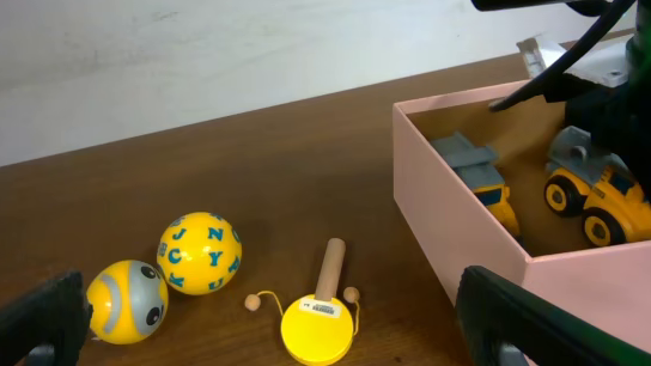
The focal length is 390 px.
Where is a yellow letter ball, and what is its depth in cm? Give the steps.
Position in the image: (199, 252)
Endpoints: (163, 271), (237, 234)
Apparent size = √((237 − 163)² + (271 − 234)²) = 83 px
Real size ≈ 6.1 cm
Depth = focal length × real size / apparent size = 390 × 6.1 / 83 = 28.7 cm
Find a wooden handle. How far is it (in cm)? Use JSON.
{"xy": [330, 270], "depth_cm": 29.9}
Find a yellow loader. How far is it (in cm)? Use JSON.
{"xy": [601, 193], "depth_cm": 26.1}
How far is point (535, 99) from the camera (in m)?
0.331
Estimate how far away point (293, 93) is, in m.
0.623
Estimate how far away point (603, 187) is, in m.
0.259
